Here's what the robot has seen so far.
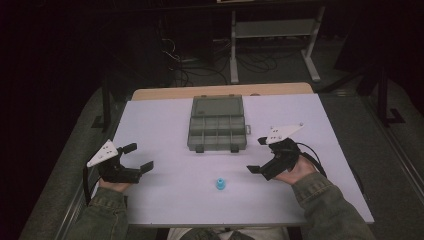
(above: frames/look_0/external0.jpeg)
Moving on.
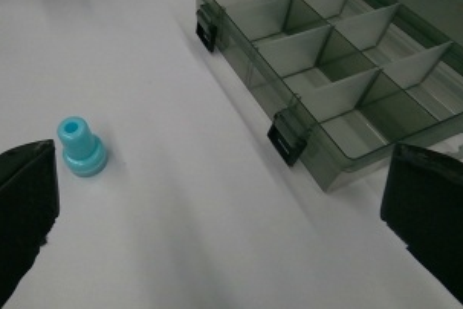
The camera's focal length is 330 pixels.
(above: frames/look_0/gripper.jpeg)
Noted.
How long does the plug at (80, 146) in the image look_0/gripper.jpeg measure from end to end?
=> 0.040 meters
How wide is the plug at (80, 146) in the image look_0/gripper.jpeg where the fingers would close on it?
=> 0.025 meters
